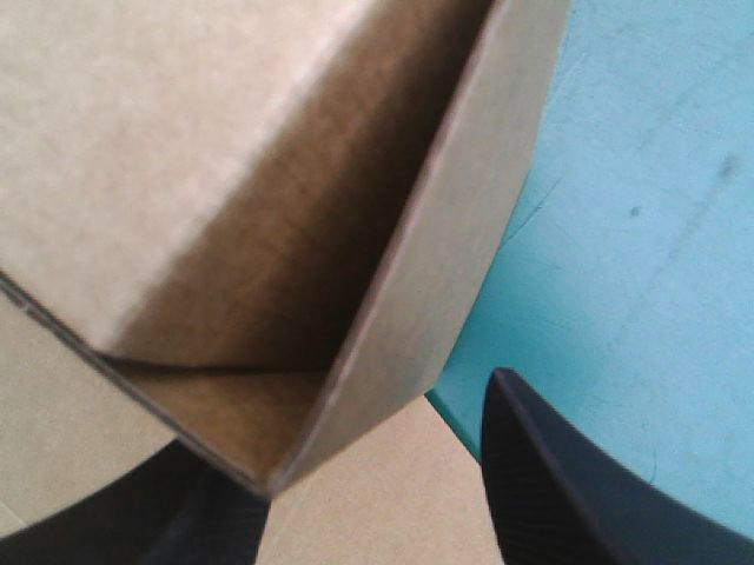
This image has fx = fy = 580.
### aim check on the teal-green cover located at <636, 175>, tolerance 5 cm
Nope.

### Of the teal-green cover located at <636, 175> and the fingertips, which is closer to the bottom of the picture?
The fingertips.

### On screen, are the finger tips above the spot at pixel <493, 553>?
Yep.

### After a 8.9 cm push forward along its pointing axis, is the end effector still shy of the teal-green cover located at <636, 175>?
Yep.

